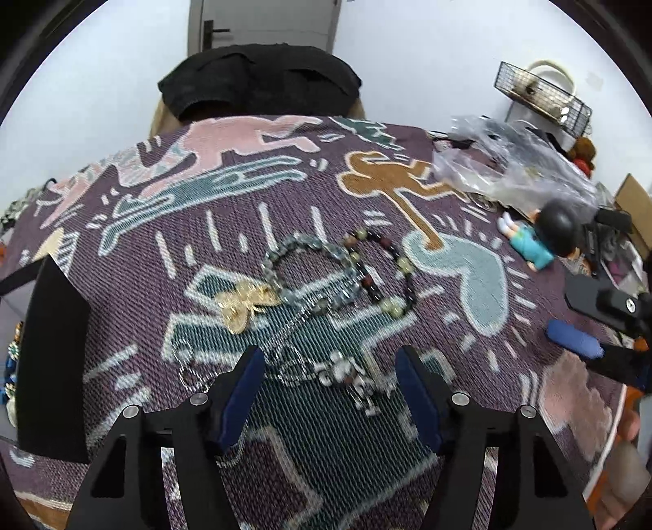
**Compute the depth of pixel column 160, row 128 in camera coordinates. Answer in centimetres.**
Close to 35.7 cm.

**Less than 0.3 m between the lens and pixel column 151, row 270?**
yes

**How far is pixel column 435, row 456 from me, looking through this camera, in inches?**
Maybe 4.0 in.

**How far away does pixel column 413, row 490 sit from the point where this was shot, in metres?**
Approximately 0.090 m.

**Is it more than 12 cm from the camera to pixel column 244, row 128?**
yes

